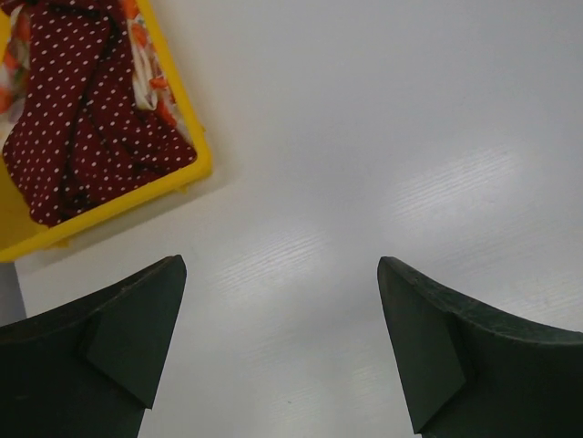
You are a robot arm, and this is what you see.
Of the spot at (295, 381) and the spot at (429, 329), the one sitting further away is the spot at (295, 381).
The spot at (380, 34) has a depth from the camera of 0.408m.
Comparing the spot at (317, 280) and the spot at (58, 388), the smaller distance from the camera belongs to the spot at (58, 388).
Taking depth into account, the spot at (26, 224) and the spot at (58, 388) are 0.417m apart.
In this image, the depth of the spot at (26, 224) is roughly 0.400m.
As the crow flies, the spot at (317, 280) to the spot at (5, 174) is 0.380m.
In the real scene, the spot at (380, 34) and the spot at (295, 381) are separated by 0.395m, point to point.
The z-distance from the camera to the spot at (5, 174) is 0.410m.
